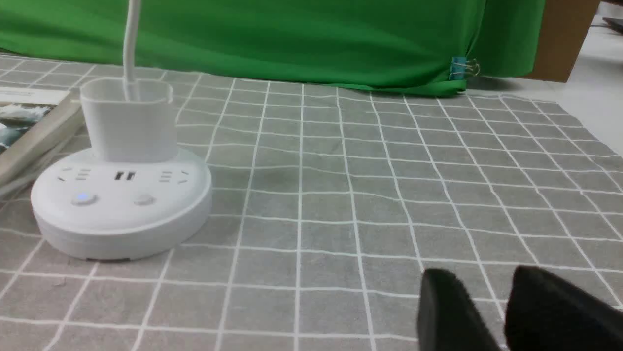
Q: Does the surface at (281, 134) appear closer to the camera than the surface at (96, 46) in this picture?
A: Yes.
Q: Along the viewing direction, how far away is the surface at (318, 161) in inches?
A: ~18.5 inches.
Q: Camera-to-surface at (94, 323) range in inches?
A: ~11.1 inches.
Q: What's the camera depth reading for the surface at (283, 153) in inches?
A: ~18.8 inches.
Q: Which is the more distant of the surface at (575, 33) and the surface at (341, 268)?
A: The surface at (575, 33).
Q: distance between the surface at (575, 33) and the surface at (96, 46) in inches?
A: ~28.5 inches.
